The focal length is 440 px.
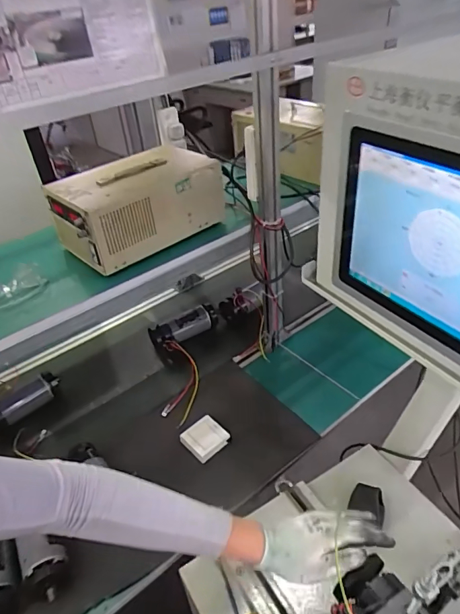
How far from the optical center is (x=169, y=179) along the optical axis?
2.965 feet

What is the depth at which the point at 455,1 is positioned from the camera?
1334 millimetres

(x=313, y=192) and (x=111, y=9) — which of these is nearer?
(x=111, y=9)

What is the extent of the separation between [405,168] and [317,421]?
2.197 ft

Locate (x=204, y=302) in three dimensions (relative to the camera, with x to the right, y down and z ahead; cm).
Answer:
(-7.6, -1.2, 133.7)

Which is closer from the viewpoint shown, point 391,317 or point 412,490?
point 391,317

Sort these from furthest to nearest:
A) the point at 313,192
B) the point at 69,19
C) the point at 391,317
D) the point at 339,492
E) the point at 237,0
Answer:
1. the point at 237,0
2. the point at 313,192
3. the point at 339,492
4. the point at 391,317
5. the point at 69,19

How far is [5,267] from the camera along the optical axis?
0.883 meters

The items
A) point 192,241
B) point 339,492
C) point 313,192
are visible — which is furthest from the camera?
point 313,192

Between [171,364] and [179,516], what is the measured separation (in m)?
0.716

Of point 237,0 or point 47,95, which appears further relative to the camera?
point 237,0

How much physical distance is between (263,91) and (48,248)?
1.815 feet

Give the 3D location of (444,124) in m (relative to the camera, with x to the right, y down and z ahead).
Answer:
(0.247, -0.211, 0.511)

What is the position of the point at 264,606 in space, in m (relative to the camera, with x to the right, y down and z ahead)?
(0.056, 0.487, 0.722)

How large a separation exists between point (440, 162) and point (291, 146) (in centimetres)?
69.1

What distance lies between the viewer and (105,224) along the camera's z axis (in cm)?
84.2

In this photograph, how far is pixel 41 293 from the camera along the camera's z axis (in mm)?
880

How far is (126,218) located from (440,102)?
1.889 feet

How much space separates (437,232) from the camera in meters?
0.580

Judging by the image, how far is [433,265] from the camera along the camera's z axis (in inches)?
24.00

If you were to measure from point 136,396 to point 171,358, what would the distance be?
149 mm

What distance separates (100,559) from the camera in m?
0.807

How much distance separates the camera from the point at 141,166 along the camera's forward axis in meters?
0.938
